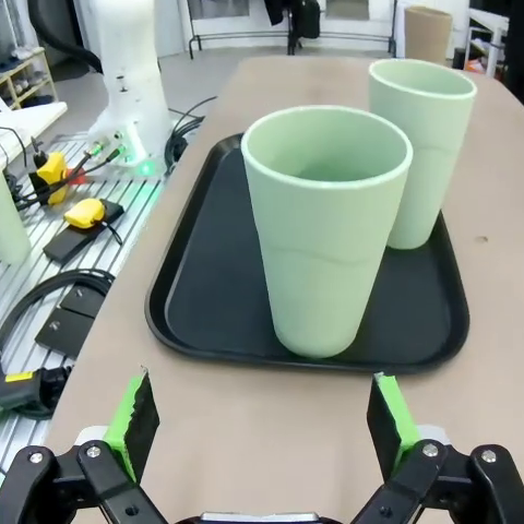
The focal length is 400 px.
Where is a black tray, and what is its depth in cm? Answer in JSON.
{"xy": [209, 310], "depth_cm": 32.1}
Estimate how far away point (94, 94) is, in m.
3.23
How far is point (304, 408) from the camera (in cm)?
26.0
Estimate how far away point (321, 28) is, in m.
3.35
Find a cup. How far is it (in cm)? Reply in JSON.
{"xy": [328, 166], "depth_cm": 24.0}
